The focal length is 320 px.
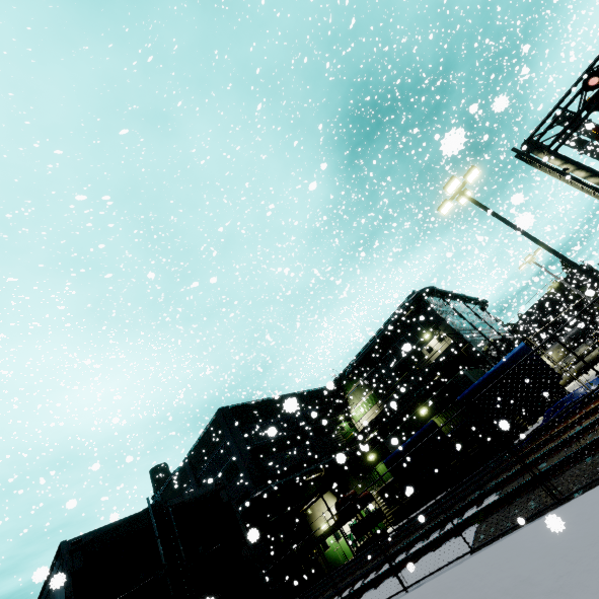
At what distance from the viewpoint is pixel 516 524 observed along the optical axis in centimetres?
598

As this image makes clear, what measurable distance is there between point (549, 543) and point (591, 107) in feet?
53.1

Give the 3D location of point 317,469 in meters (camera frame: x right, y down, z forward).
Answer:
(1.64, 15.06, 28.38)

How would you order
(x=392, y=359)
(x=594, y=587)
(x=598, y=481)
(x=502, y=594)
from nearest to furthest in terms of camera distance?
(x=594, y=587) → (x=502, y=594) → (x=598, y=481) → (x=392, y=359)

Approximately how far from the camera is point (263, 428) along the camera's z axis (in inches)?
1211

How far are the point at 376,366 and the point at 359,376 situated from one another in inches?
105

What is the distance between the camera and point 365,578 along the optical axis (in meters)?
11.3

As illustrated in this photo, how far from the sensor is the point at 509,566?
501cm

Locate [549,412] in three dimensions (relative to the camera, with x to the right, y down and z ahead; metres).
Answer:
(11.32, 5.11, 14.32)

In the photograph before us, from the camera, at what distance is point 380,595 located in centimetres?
814

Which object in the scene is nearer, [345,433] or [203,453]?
[203,453]

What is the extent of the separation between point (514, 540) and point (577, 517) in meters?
1.37

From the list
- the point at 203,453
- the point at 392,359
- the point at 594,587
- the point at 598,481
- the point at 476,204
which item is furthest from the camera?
the point at 392,359

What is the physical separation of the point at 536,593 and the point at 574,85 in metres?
16.9

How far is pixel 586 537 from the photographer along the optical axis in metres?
4.21

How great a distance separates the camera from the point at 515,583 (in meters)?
4.59

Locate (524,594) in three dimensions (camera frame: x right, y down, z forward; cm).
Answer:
(304, 399, 427)

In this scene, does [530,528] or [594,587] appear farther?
[530,528]

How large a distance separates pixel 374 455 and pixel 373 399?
9.87 m

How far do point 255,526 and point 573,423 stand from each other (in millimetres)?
24122

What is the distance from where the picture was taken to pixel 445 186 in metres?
14.9

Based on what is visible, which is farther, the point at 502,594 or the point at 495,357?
the point at 495,357

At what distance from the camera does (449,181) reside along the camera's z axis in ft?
48.5
